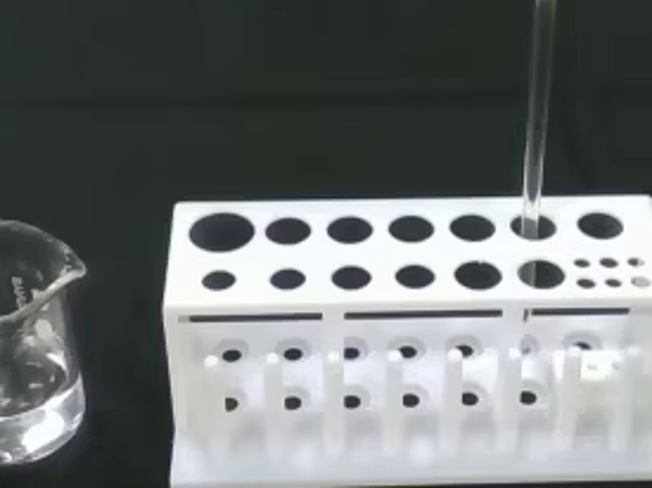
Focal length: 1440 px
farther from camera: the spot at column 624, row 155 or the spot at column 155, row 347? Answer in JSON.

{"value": "spot at column 624, row 155"}

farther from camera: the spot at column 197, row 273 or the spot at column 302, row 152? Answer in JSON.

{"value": "spot at column 302, row 152"}

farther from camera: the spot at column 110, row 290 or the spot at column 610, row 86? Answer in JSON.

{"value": "spot at column 610, row 86"}

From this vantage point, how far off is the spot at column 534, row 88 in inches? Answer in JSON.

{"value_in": 23.6}

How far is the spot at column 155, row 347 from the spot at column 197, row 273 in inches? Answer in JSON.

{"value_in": 4.0}

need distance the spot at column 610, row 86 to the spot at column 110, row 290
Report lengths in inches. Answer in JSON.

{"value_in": 13.5}

